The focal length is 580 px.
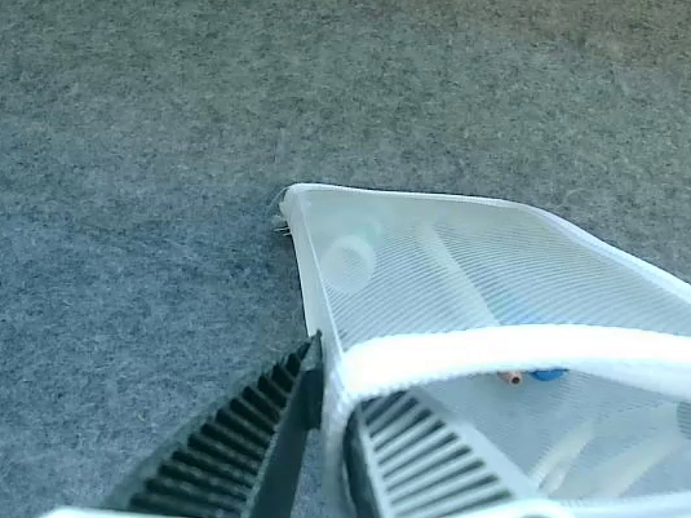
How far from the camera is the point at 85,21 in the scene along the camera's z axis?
343 mm

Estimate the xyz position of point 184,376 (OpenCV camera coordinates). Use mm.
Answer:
(-72, 52, 259)

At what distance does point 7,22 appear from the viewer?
13.31 inches

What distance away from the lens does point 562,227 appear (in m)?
0.305

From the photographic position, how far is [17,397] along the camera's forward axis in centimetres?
25.0

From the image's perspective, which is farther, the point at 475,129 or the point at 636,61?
the point at 636,61

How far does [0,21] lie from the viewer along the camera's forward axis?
33.8 centimetres

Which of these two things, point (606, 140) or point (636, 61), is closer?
point (606, 140)

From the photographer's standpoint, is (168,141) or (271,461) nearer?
(271,461)

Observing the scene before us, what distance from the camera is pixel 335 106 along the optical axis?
331 mm

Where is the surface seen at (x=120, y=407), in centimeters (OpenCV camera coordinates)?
(-9.7, 6.4, 25.2)

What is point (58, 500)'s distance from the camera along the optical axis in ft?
0.769

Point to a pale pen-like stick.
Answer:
[452, 274]

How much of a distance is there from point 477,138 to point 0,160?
0.253 meters

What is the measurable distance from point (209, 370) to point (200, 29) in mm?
206

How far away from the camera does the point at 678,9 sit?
388mm

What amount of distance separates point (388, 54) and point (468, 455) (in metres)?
0.298

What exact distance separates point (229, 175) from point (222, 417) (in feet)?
0.708
